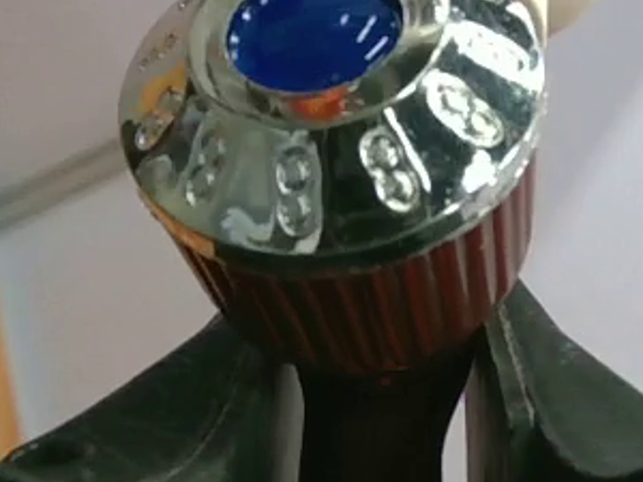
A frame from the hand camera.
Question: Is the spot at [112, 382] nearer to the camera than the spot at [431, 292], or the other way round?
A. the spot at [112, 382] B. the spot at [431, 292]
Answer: B

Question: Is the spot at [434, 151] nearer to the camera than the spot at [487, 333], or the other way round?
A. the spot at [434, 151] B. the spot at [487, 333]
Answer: A

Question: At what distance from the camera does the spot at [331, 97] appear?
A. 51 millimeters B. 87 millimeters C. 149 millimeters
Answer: B

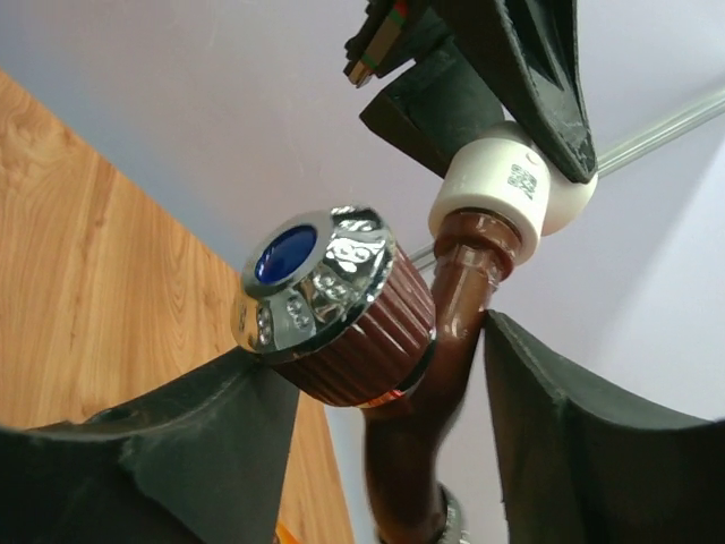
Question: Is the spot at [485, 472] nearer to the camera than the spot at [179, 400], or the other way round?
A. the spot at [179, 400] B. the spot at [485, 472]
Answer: A

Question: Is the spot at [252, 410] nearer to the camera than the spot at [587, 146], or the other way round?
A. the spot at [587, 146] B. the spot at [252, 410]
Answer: B

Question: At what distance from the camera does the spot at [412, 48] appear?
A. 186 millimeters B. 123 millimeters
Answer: A

